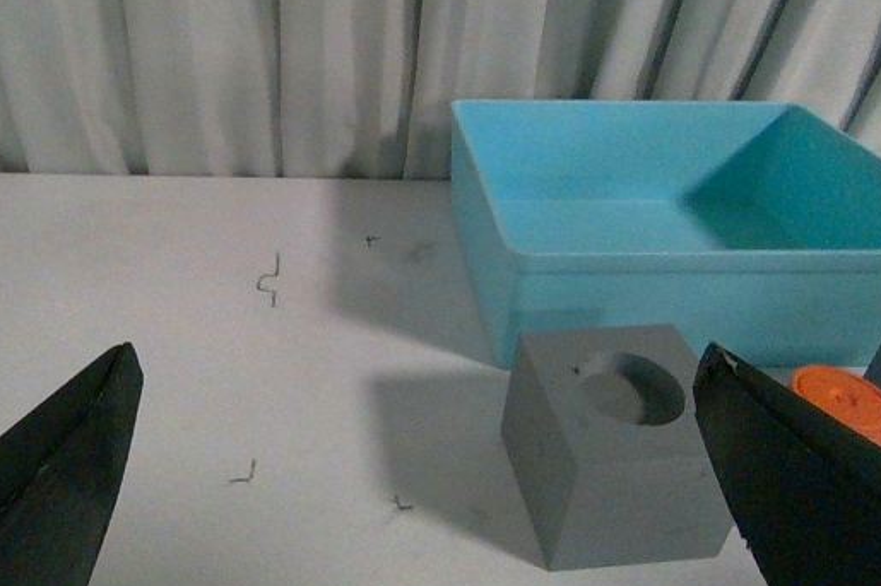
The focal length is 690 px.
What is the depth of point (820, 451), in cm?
7.7
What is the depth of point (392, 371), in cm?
46.1
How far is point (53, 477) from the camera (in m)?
0.075
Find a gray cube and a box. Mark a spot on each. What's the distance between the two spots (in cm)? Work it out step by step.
Gray cube: pixel (603, 441), depth: about 30.8 cm
Box: pixel (727, 222), depth: about 61.9 cm
Gap across the image: about 25.2 cm
Depth gap = 61.9 - 30.8 = 31.1 cm
Total distance = sqrt(gap across the image^2 + depth gap^2) = sqrt(25.2^2 + 31.1^2) = 40.0 cm
